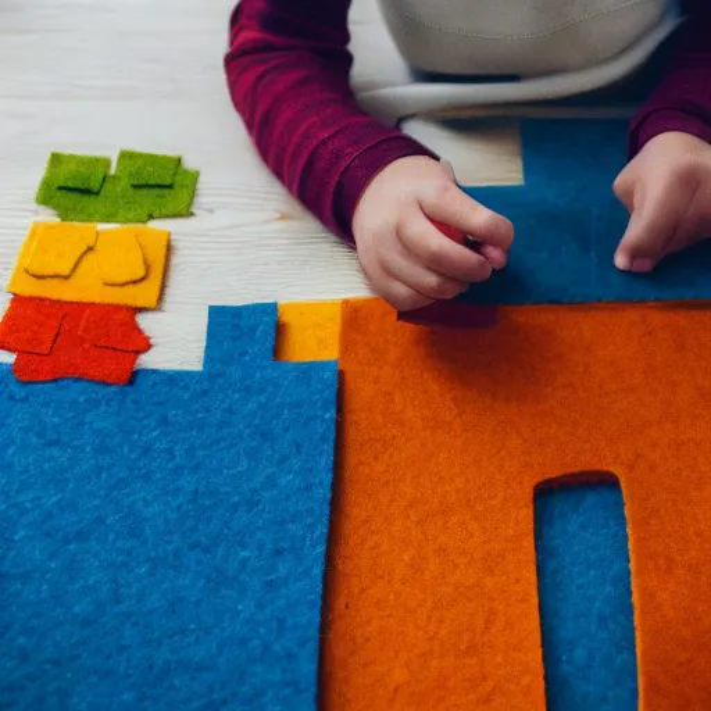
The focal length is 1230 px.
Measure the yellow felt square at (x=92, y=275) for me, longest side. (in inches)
2.6
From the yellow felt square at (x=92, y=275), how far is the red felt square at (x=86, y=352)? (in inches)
1.5
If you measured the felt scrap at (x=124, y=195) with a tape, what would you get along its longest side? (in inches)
2.8
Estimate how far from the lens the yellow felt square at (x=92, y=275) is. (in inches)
20.6
